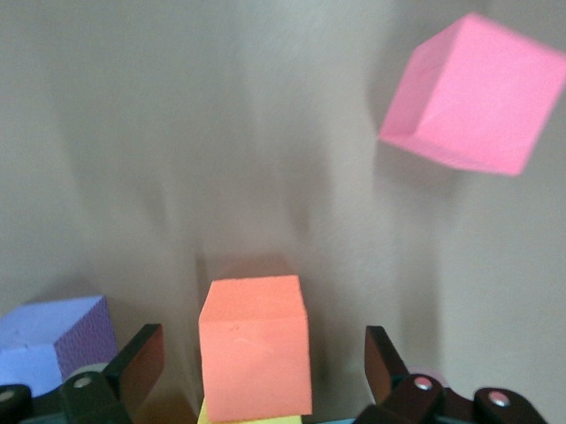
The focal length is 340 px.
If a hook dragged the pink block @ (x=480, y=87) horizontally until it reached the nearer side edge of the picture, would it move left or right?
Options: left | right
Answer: right
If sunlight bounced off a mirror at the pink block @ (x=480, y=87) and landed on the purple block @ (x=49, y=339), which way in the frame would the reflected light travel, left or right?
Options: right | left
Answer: left
